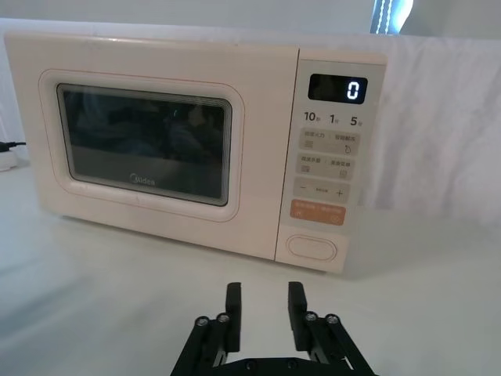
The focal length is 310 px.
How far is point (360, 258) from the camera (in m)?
0.417
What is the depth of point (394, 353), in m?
0.281
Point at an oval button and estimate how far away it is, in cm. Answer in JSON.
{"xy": [322, 250], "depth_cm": 35.1}
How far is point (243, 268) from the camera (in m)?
0.378
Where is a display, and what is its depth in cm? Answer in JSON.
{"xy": [343, 89], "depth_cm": 28.7}
